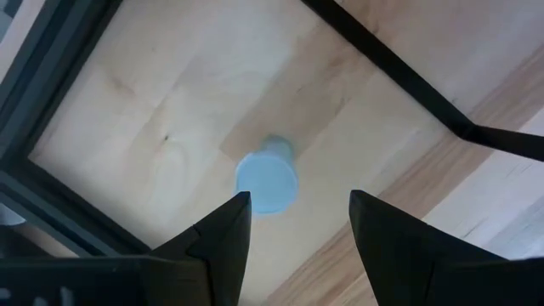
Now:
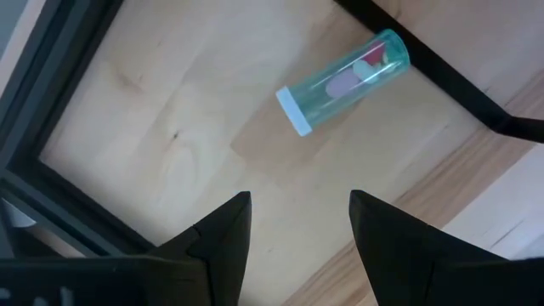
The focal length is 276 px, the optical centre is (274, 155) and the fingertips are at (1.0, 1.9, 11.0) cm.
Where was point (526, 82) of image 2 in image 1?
[486, 94]
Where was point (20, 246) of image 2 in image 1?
[10, 245]
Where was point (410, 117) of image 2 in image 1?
[387, 124]
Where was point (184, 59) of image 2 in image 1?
[177, 65]
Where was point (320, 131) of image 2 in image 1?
[305, 134]
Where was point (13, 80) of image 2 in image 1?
[9, 75]
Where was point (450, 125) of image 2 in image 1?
[421, 131]
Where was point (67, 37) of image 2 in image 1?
[64, 39]
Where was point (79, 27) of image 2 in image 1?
[76, 30]
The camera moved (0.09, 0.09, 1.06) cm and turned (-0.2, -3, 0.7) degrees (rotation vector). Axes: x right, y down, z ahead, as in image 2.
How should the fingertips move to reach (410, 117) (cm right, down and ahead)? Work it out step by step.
Same point in image 1: (387, 124)
Lens distortion: small
Without the rotation = (387, 124) rotated by (0.2, 3, -0.7) degrees = (404, 121)
Shift in x = 404 − 410 = -6 px, too small to triangulate
Depth ≈ 15.2 cm
Right of the camera = (x − centre x) × depth / focal length = (410 − 274) × 15.2 / 276 = 7.5 cm
Down from the camera = (y − centre y) × depth / focal length = (117 − 155) × 15.2 / 276 = -2.1 cm
From the fingertips = (right, down, depth) − fingertips = (7.5, -2.1, 15.2) − (1.0, 1.9, 11.0) = (6.5, -4.0, 4.2) cm
If I closed now, would that point be between the fingertips? no
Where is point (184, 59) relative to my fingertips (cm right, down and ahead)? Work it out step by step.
Same point in image 1: (177, 65)
Lens distortion: small
Without the rotation = (177, 65) rotated by (0.2, 3, -0.7) degrees = (192, 67)
Shift in x = 192 − 184 = 8 px, too small to triangulate
Depth ≈ 15.6 cm
Right of the camera = (x − centre x) × depth / focal length = (184 − 274) × 15.6 / 276 = -5.1 cm
Down from the camera = (y − centre y) × depth / focal length = (59 − 155) × 15.6 / 276 = -5.4 cm
From the fingertips = (right, down, depth) − fingertips = (-5.1, -5.4, 15.6) − (1.0, 1.9, 11.0) = (-6.1, -7.3, 4.6) cm
If I closed now, would that point be between the fingertips? no
